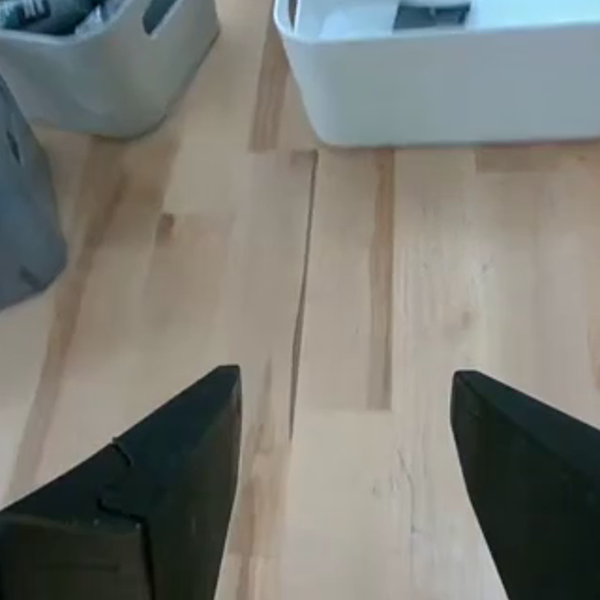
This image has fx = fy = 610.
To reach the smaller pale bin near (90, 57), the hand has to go left.
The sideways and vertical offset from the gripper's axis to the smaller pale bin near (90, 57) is 11.8 cm left and 6.0 cm up.
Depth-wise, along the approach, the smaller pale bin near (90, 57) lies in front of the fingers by 24.7 cm.
